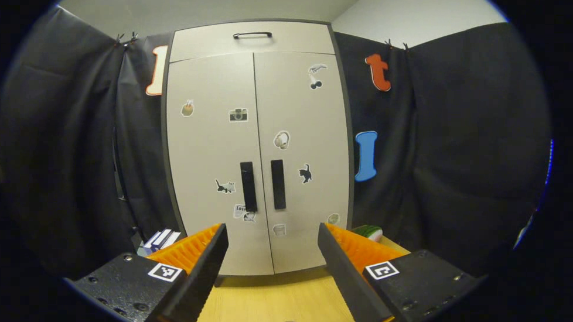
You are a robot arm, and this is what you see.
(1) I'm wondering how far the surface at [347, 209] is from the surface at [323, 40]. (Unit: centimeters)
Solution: Just about 60.5 cm.
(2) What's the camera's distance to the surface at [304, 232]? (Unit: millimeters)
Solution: 522 mm from the camera.
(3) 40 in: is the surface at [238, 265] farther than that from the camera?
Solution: no
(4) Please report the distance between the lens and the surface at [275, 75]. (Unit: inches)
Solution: 17.6 in or so.
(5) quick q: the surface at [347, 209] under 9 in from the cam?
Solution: no
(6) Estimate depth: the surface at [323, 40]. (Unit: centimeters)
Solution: The surface at [323, 40] sits about 46.7 cm away.
